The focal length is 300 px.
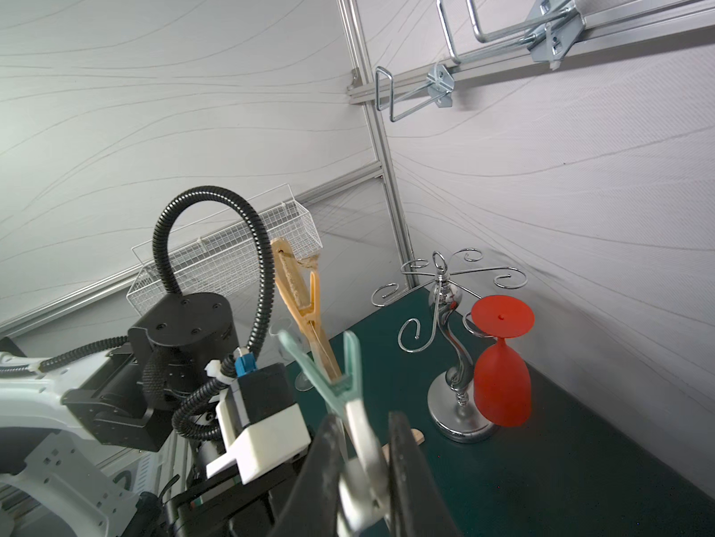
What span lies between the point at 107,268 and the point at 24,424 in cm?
42.8

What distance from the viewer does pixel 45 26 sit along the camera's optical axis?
498 millimetres

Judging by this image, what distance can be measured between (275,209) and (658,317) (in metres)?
0.714

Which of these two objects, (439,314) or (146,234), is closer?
(439,314)

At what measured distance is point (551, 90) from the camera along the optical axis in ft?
1.228

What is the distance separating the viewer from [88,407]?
24.5 cm

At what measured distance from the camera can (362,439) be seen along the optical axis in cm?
8.3

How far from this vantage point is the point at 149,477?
0.698 meters

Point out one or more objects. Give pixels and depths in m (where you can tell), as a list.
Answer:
- teal peg (342, 399)
- white peg (362, 460): 0.078 m
- orange peg (306, 311)
- red glass (501, 372)

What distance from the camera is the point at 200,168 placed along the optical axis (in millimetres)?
656

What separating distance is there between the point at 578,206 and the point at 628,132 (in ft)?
0.345

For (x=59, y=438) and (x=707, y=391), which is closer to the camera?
(x=707, y=391)

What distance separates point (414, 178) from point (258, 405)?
2.214ft

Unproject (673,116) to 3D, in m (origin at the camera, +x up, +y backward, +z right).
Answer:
(0.140, -0.290, 0.311)

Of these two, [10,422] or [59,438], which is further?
[59,438]

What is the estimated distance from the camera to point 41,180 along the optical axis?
0.552 metres

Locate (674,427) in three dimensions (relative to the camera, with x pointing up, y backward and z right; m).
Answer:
(-0.217, -0.441, 0.462)

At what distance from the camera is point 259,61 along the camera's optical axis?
0.640m
